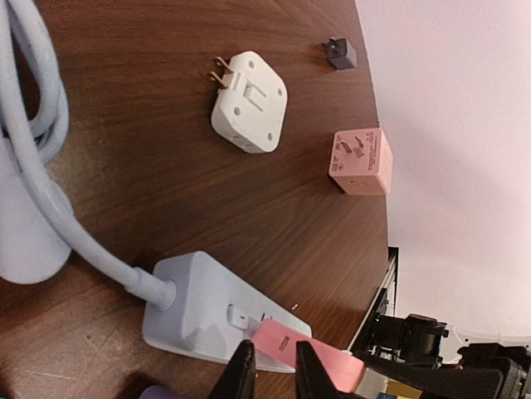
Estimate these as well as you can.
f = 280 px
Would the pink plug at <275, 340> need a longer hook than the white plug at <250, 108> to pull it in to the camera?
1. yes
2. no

2. no

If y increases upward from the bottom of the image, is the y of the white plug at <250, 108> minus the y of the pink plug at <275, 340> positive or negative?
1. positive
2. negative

1. positive

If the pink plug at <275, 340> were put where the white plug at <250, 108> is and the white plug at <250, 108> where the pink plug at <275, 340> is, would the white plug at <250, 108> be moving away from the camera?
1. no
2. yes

1. no

